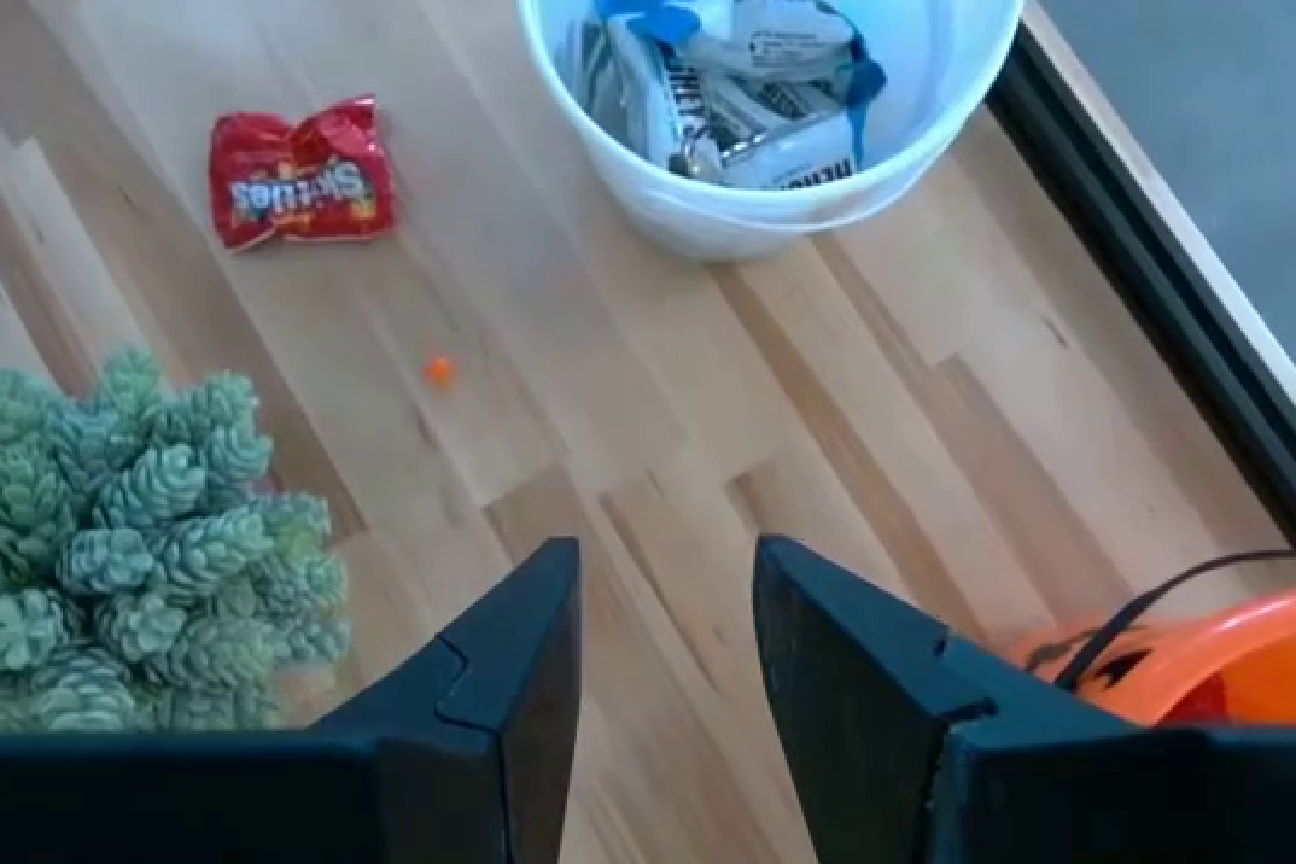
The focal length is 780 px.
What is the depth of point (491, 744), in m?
0.06
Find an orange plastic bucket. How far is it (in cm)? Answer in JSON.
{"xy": [1203, 672], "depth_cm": 18.8}
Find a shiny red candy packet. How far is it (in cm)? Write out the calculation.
Location: (295, 177)
Opposite edges: (211, 186), (386, 164)
Apparent size = √((386 − 211)² + (186 − 164)²) = 176 px
Real size ≈ 7.5 cm
Distance from the camera = focal length × real size / apparent size = 780 × 7.5 / 176 = 33.2 cm
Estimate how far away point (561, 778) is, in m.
0.09
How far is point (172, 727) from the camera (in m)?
0.22
